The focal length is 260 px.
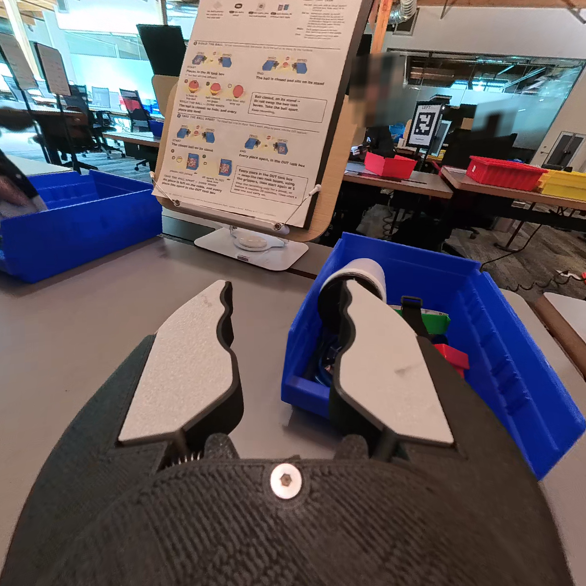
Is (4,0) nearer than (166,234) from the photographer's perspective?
No

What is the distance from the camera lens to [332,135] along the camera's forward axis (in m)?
0.419

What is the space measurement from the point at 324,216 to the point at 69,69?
738.0 centimetres

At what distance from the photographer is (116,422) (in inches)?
2.43

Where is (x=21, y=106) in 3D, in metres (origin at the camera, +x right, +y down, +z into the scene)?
(-2.260, -1.550, 2.138)

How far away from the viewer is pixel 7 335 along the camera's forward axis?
11.82 inches

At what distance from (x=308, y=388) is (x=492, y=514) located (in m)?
0.192

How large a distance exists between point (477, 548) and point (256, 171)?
18.80 inches

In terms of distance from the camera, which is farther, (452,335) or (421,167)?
(421,167)

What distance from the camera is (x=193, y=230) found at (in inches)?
24.79

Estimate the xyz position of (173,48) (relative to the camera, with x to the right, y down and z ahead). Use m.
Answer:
(-0.698, -1.414, 1.528)

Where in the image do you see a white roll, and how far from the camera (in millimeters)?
[369,273], 278 millimeters

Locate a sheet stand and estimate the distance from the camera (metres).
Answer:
(254, 121), 0.440 metres

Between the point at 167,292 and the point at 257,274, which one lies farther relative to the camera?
the point at 257,274

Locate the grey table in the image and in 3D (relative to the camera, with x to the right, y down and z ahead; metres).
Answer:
(58, 341), at (-0.282, 0.058, 0.304)

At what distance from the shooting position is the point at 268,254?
560 mm

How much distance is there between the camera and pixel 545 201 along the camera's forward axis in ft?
4.297

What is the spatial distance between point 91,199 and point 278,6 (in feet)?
1.774

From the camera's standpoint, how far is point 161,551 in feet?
0.131

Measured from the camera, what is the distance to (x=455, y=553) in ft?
0.137
